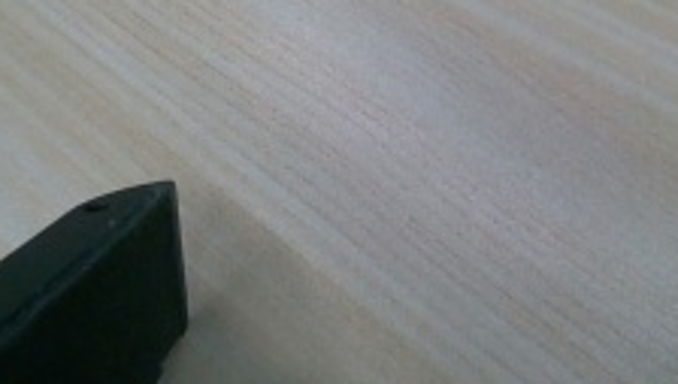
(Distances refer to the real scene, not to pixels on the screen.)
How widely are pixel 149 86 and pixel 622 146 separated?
8.4 cm

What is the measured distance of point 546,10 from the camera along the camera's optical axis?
4.70 inches

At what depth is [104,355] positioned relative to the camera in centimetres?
6.8

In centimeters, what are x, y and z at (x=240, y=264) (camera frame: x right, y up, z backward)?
(-1.5, -1.1, -10.7)

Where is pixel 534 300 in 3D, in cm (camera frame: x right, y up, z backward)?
(3.0, -1.7, -9.8)

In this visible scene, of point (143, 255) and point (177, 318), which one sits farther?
point (177, 318)

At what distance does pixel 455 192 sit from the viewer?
10.7cm

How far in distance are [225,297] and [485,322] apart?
0.040m

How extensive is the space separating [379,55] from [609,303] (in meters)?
0.059

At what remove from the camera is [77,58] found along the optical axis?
12.8 cm

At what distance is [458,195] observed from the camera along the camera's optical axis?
10.7cm

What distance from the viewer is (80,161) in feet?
0.388

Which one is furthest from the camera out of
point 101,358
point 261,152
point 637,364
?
point 261,152

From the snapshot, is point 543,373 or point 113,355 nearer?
point 113,355

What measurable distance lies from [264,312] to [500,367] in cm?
3.6

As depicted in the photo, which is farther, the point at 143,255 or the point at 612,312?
the point at 612,312

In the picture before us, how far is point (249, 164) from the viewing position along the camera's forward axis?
114 mm

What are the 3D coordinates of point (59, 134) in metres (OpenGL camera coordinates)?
(-0.048, 0.010, -0.121)

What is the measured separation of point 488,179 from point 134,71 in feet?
0.221

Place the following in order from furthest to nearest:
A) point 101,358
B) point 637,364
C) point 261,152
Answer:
point 261,152
point 637,364
point 101,358

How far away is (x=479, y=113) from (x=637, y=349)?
0.046 m

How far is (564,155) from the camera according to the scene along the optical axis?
0.107 metres

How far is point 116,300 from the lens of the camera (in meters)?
0.069
